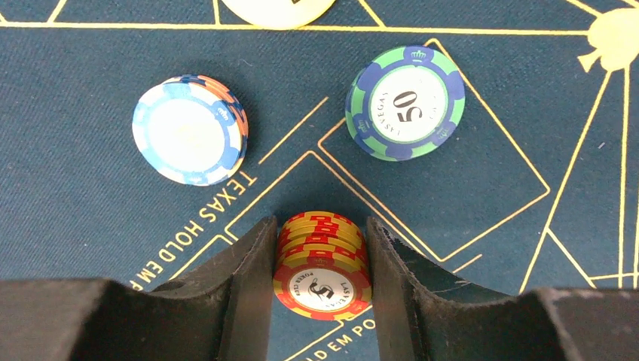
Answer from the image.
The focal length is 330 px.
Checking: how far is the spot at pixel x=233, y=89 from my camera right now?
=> Approximately 12.5 centimetres
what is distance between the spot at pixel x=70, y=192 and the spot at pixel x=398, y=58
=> Approximately 15.2 centimetres
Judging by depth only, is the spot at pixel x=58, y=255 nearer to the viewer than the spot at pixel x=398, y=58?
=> No
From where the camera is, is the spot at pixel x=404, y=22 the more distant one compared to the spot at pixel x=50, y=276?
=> No
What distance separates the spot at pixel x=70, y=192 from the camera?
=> Approximately 14.7 centimetres
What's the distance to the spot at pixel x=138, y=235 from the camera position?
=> Approximately 15.8 centimetres
